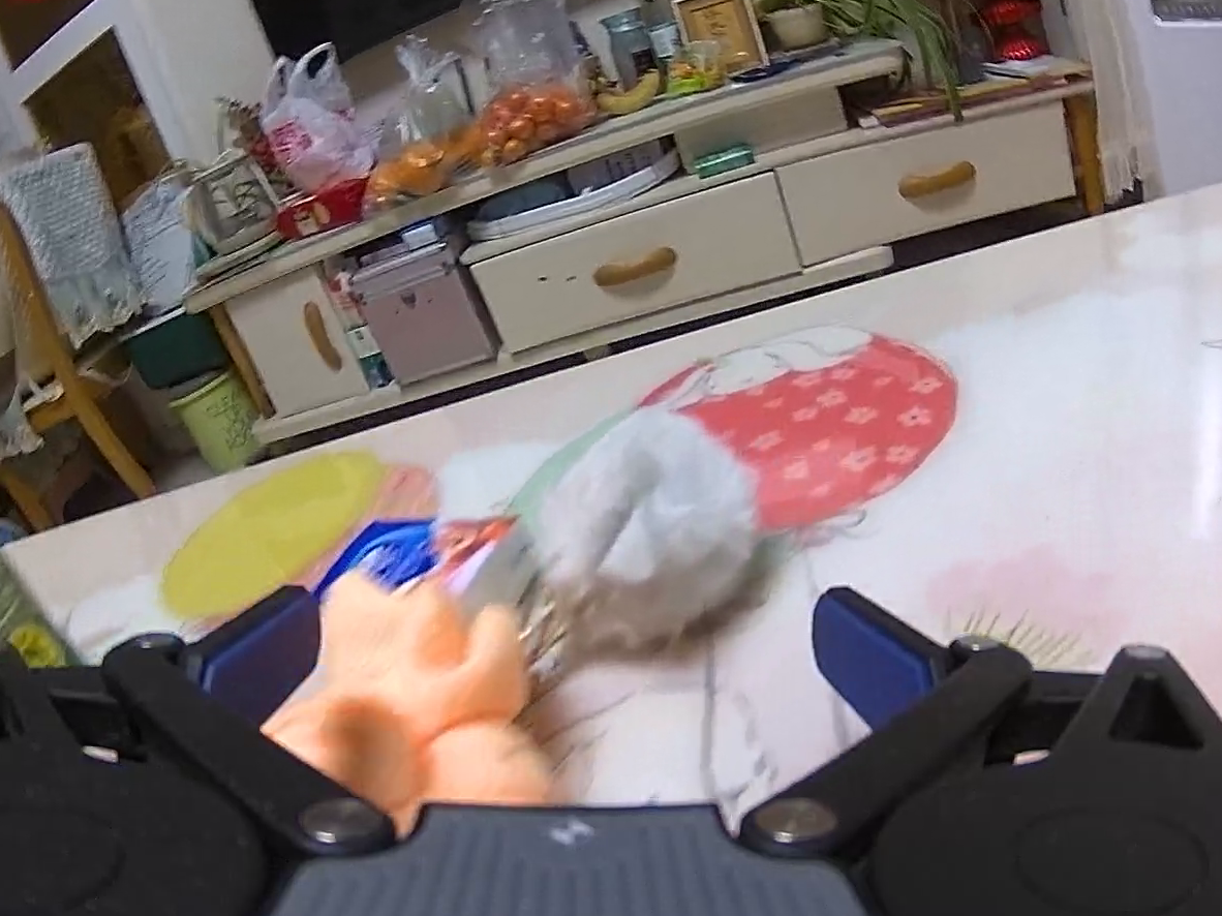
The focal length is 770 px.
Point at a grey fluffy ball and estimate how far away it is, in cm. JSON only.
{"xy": [658, 526], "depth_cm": 18.3}
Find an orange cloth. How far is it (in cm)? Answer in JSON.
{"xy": [420, 712], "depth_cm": 14.6}
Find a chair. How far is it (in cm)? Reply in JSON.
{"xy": [88, 417], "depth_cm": 129.1}
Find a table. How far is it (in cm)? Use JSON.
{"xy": [1092, 392], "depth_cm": 21.3}
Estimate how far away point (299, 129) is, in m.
1.142
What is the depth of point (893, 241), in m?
1.079
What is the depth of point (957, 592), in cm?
17.6
